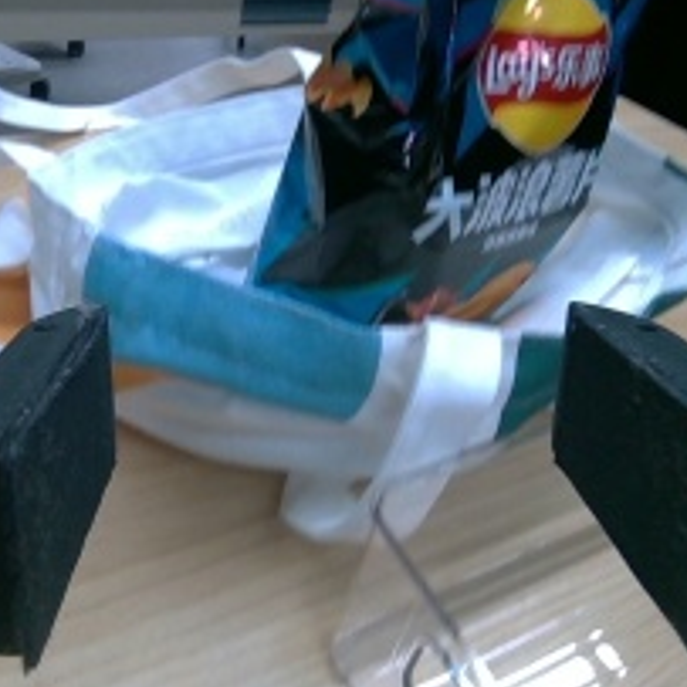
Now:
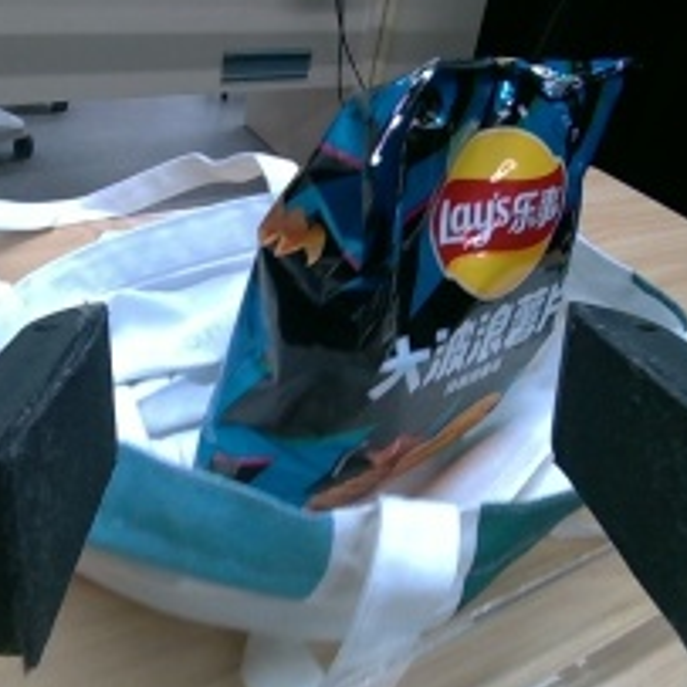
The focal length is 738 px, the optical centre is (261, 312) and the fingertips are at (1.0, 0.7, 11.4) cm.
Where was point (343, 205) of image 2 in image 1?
[392, 51]
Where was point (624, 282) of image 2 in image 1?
[656, 169]
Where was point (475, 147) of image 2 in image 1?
out of view
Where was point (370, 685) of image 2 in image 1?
[412, 492]
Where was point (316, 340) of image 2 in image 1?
[360, 189]
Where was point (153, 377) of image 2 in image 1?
[190, 257]
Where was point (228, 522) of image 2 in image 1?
[280, 338]
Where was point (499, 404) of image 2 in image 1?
[530, 278]
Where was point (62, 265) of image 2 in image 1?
[102, 144]
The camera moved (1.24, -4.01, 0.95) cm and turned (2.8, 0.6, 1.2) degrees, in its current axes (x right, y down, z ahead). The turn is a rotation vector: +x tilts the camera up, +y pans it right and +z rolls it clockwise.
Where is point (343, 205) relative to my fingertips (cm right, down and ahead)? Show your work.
Match in image 1: (392, 51)
Lens distortion: small
Corrected for the turn = (392, 51) rotated by (-2.8, -0.6, -1.2) degrees = (377, 89)
Shift in y = 89 - 205 = -116 px
Pixels from centre = 89 - 312 = -223 px
Depth = (focal length * move down - pixels from centre * move ahead) / shift = (738 * (-4.01) - (-223) * 0.95) / (-116) = (-2959.38 - (-211.85)) / (-116) = -2747.53 / (-116) = 23.7 cm
Right of the camera = (x - centre x) * depth / focal length = (343 - 261) * 23.7 / 738 = 2.6 cm
Down from the camera = (y - centre y) * depth / focal length = (205 - 312) * 23.7 / 738 = -3.4 cm
From the fingertips = (right, down, depth) - fingertips = (2.6, -3.4, 23.7) - (1.0, 0.7, 11.4) = (1.6, -4.1, 12.3) cm
Between the fingers? no
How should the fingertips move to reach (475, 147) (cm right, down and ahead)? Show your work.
Match in image 1: out of view, so can't triangulate
Depth: about 23.3 cm
Right of the camera = (x - centre x) * depth / focal length = (475 - 261) * 23.3 / 738 = 6.8 cm
Down from the camera = (y - centre y) * depth / focal length = (147 - 312) * 23.3 / 738 = -5.2 cm
From the fingertips = (right, down, depth) - fingertips = (6.8, -5.2, 23.3) - (1.0, 0.7, 11.4) = (5.8, -5.9, 11.9) cm
Between the fingers? no
